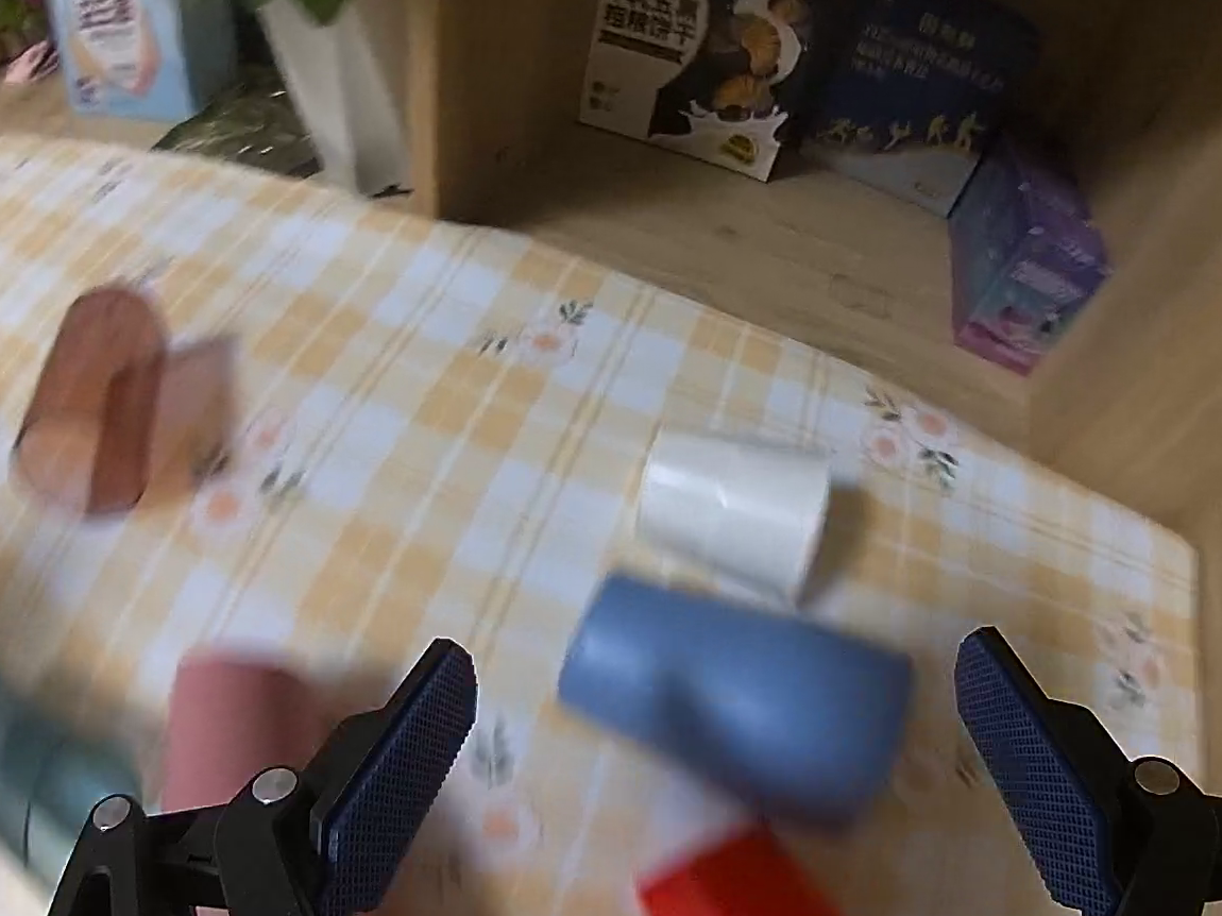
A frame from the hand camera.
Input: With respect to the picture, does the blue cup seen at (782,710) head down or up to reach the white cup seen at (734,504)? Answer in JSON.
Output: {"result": "up"}
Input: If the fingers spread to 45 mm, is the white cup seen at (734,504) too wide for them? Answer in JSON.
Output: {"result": true}
